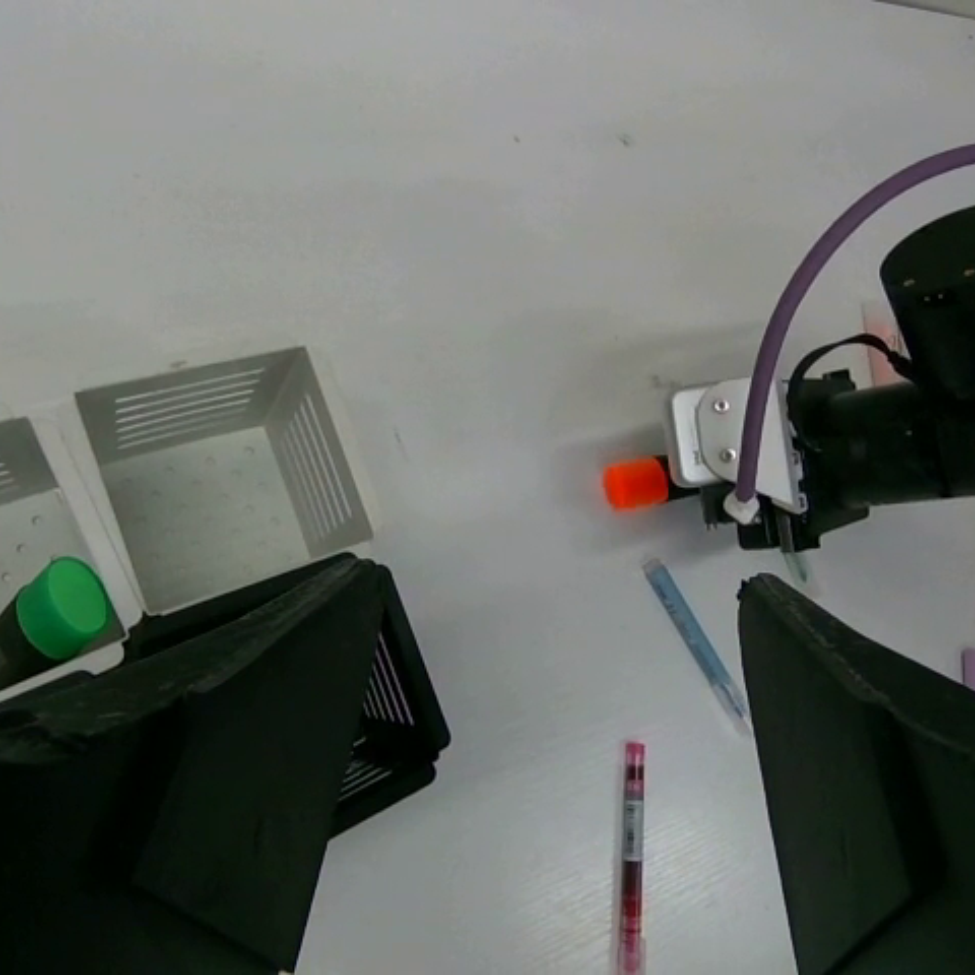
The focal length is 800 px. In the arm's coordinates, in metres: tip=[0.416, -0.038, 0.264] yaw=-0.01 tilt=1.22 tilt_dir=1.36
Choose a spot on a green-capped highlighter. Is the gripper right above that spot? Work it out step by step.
Green-capped highlighter: at (61, 610)
Going straight down, the gripper lands at: (310, 668)
Error right in the image ≈ -0.091 m
Error up in the image ≈ 0.007 m
Image right, in the arm's axes = (cos(yaw), sin(yaw)) = (cos(-0.01), sin(-0.01)) = (1.000, -0.010)
Image up, in the arm's axes = (-sin(yaw), cos(yaw)) = (0.010, 1.000)
Move = error right × image right + error up × image up = -0.091 × (1.000, -0.010) + 0.007 × (0.010, 1.000) = (-0.091, 0.008) m
New position = tip + move = (0.416, -0.038) + (-0.091, 0.008) = (0.325, -0.030) m
Distance to move = √((-0.091)² + 0.008²) = 0.091 m
Lined up (within 0.02 m)? 0.091 ≥ 0.02, so no
